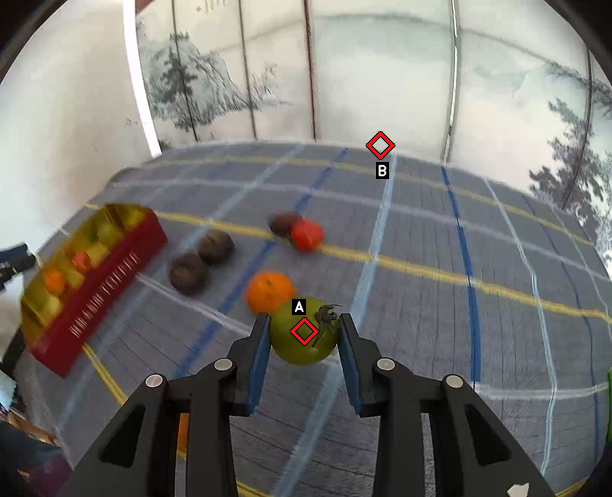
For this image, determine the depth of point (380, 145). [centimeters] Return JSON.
{"result_cm": 74.4}
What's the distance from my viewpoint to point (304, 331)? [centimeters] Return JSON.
{"result_cm": 10.2}
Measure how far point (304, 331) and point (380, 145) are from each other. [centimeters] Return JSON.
{"result_cm": 82.8}
